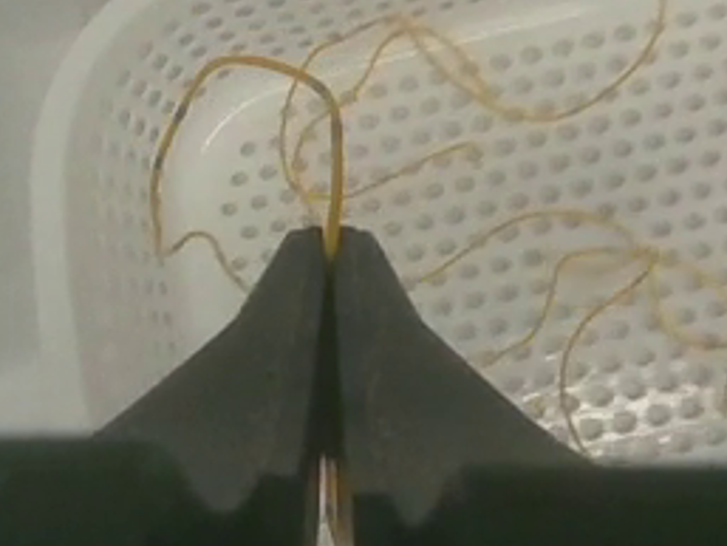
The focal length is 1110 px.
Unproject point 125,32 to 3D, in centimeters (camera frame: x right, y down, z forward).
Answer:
(-7.7, -7.8, 35.1)

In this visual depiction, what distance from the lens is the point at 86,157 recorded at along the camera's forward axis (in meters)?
0.359

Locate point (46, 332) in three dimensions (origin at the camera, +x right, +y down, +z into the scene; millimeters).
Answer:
(-98, 18, 343)

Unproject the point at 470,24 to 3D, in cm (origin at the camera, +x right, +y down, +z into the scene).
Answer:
(4.1, -9.5, 41.5)

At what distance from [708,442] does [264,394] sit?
33.9cm

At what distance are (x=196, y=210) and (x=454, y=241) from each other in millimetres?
99

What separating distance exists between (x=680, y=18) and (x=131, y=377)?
0.786ft

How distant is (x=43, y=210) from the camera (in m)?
0.346

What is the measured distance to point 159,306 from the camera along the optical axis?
0.405 m

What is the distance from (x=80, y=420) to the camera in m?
0.341

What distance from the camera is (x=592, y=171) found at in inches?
16.18

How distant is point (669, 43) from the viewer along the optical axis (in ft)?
1.350

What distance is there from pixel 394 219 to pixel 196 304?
81 mm

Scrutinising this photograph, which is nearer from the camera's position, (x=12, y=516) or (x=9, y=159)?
(x=12, y=516)

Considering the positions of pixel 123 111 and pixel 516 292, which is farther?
pixel 516 292

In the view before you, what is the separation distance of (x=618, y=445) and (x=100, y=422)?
181mm

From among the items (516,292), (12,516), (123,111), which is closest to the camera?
(12,516)

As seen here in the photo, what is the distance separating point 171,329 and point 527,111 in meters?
0.156

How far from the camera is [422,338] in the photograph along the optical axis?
105 millimetres

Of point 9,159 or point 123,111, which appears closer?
point 123,111

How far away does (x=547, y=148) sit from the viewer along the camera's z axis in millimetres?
413

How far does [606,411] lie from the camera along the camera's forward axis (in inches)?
15.91

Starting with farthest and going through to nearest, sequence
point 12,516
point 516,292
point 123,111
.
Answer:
point 516,292
point 123,111
point 12,516
